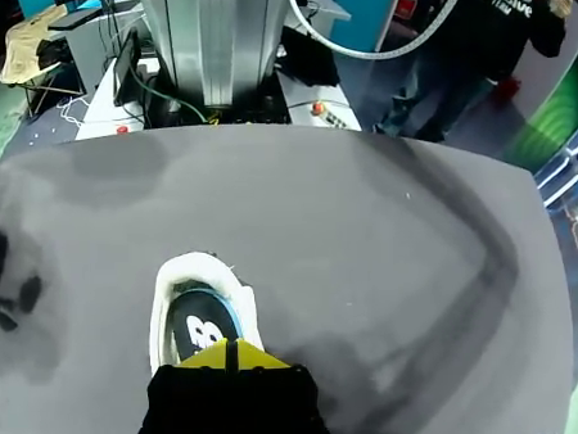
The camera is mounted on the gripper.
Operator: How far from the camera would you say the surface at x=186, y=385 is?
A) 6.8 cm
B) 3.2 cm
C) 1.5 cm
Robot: A
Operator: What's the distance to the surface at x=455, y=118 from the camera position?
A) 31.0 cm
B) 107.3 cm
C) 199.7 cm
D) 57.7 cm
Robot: B
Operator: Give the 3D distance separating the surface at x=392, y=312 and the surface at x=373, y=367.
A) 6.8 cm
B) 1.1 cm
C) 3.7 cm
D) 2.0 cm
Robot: A
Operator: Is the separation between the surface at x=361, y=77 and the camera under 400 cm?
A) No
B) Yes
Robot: B
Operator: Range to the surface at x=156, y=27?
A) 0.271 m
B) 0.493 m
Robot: B
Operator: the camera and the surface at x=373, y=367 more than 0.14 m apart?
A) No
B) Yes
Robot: B
